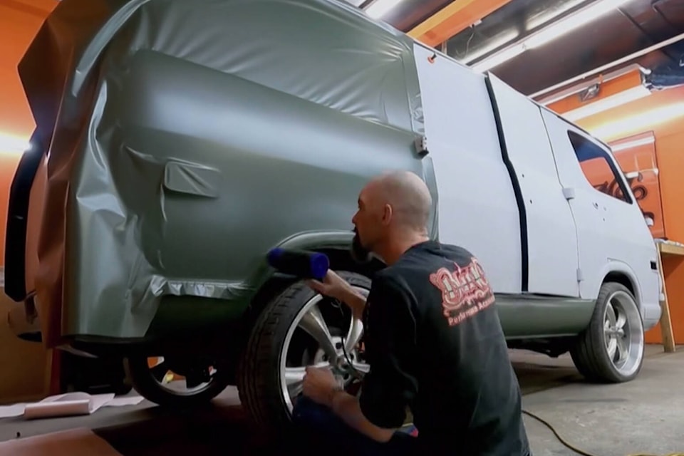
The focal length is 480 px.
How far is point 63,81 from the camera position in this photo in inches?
50.9

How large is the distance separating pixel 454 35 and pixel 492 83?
11.5 ft

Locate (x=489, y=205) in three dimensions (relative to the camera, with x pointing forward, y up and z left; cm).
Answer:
(222, 10, -68)

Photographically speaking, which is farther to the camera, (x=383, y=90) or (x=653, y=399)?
(x=653, y=399)

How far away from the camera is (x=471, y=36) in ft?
18.7

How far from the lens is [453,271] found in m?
1.12

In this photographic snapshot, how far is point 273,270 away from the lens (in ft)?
4.59

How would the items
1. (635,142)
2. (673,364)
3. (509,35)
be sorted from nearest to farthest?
1. (673,364)
2. (509,35)
3. (635,142)

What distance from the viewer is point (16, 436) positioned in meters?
2.25

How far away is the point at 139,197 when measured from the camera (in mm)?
1205

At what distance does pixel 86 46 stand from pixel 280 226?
69cm

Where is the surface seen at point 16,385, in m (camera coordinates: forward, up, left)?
(3.60, -1.17, 2.42)

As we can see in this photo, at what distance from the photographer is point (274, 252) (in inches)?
54.0

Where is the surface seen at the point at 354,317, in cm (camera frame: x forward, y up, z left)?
(159, -29, -4)

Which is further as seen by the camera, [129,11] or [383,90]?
[383,90]

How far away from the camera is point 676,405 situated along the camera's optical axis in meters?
2.50

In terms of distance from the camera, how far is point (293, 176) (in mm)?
1466

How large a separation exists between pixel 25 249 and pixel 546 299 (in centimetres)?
239

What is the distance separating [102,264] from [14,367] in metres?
3.25

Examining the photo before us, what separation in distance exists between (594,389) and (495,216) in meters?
1.55

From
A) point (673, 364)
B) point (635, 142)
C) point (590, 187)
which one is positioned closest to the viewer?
point (590, 187)

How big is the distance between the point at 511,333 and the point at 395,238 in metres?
1.41

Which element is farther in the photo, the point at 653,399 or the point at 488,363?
the point at 653,399
